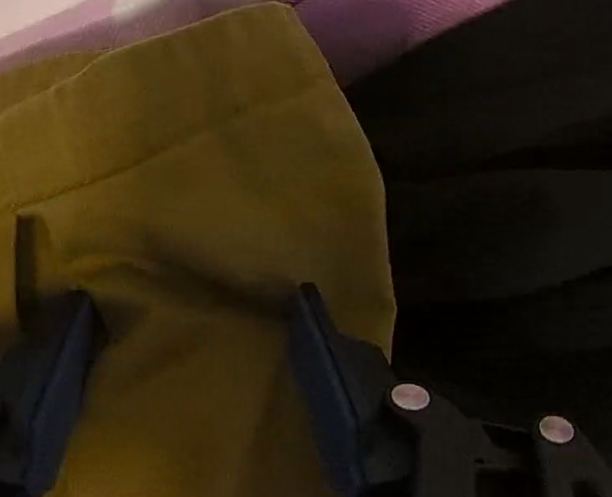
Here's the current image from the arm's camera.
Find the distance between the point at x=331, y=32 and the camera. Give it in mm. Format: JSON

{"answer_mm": 193}

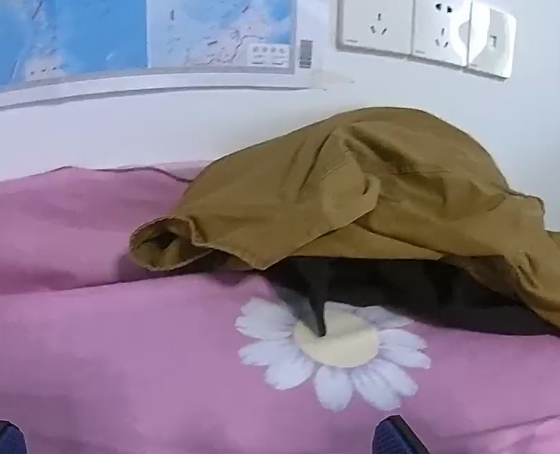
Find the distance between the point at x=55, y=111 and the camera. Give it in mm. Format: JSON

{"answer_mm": 369}

